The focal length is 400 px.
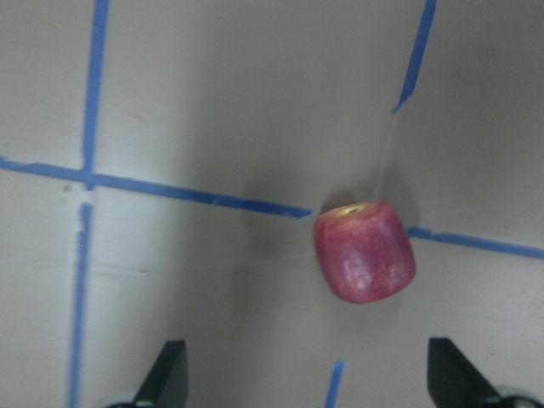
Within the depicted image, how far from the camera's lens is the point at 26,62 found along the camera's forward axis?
0.30 metres

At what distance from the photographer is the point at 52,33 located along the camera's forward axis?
294 millimetres

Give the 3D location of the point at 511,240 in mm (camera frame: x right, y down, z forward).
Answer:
(220, 35, 376)

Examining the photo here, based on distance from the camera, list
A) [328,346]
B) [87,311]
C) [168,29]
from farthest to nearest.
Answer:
[328,346] > [87,311] > [168,29]

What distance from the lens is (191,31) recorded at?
302mm

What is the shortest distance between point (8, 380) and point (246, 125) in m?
0.33

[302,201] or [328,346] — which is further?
[328,346]

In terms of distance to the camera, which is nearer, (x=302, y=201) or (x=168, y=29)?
(x=168, y=29)

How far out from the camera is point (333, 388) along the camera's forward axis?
1.342ft

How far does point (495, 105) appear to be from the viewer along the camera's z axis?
0.34 m

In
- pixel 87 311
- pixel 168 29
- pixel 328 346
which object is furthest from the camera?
pixel 328 346

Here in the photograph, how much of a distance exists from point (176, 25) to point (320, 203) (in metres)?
0.18

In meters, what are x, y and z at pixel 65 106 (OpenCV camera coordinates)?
(-0.167, -0.075, 0.310)

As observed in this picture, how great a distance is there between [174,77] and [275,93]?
0.08 m

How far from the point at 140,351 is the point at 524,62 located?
424 millimetres

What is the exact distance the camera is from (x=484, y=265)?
1.252ft

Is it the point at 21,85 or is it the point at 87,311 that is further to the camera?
the point at 87,311

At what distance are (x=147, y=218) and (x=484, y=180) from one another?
0.980 ft

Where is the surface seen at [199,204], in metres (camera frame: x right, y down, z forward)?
(-0.068, 0.001, 0.341)

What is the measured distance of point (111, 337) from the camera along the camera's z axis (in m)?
0.37

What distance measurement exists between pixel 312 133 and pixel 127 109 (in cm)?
14.9

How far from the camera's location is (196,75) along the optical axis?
0.31 meters

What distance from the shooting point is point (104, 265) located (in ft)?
1.15
